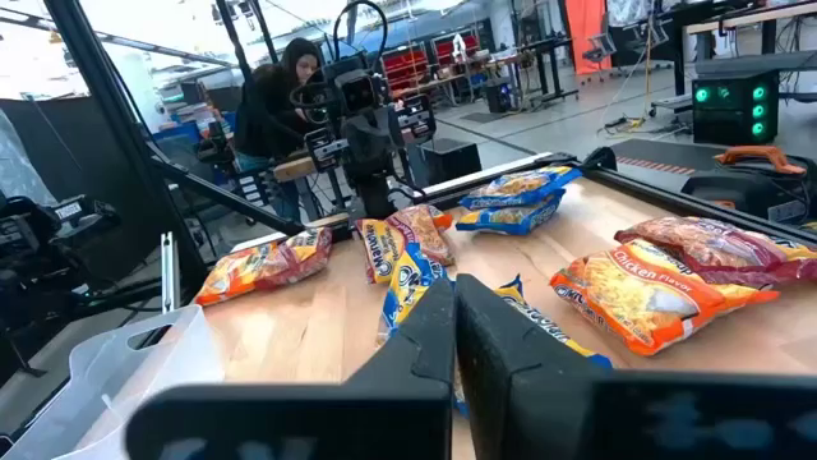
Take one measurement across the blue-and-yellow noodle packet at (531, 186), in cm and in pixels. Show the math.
Physical span ≈ 17.0 cm
Opposite edges: (459, 201), (576, 178)
Span in the image = √((576 − 459)² + (201 − 178)²) = 119 px
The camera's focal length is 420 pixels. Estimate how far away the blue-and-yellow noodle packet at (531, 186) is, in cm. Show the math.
Distance from the camera = focal length × physical span ÷ span in the image = 420 × 17.0 ÷ 119 = 60.0 cm
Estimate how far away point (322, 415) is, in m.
0.037
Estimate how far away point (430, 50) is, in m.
4.911
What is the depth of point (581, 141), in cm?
342.2
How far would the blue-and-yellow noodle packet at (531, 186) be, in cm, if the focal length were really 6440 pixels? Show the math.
Distance from the camera = focal length × physical span ÷ span in the image = 6440 × 17.0 ÷ 119 = 920.0 cm
